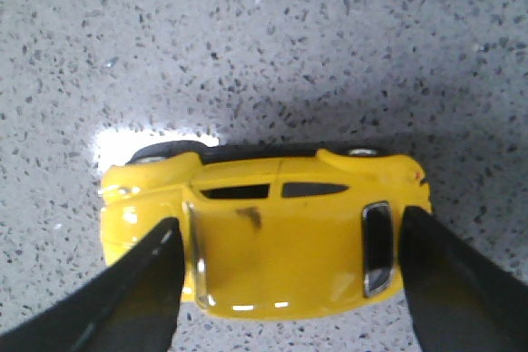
How much left-right adjustment before the fingers are lined up with the beetle seen at [282, 234]? Reply in plain English.
Answer: That's 0.4 cm left.
